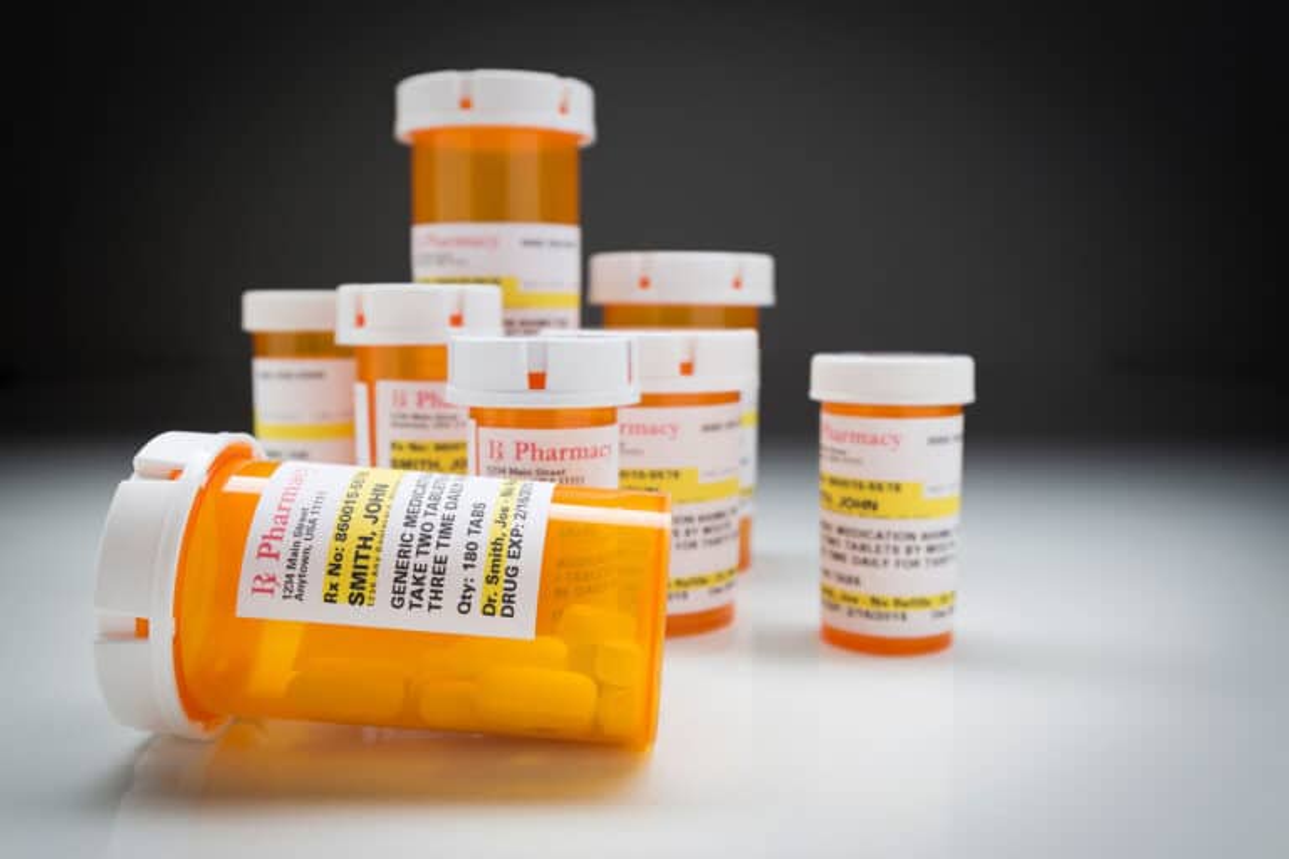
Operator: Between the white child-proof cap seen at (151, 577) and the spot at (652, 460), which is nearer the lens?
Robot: The white child-proof cap seen at (151, 577)
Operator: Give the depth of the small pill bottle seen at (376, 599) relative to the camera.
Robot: 27.3 cm
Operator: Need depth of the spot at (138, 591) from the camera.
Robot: 26.9 cm
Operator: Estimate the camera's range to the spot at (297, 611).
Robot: 27.3 cm
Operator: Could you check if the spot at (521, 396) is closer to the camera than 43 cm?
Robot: Yes
